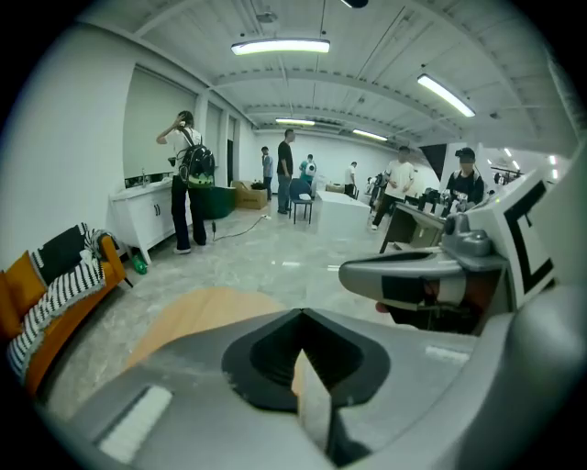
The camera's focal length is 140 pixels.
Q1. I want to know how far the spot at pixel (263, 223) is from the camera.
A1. about 2.4m

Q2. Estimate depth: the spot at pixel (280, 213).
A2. about 3.0m

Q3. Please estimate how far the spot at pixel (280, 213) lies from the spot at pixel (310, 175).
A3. about 1.9m

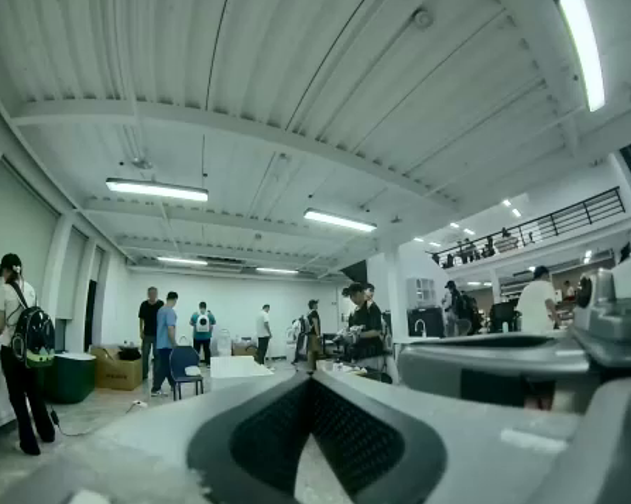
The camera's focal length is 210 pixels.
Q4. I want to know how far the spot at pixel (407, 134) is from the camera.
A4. about 1.8m

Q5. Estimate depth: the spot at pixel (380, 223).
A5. about 3.7m

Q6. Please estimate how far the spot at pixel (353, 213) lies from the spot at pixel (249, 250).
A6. about 2.6m

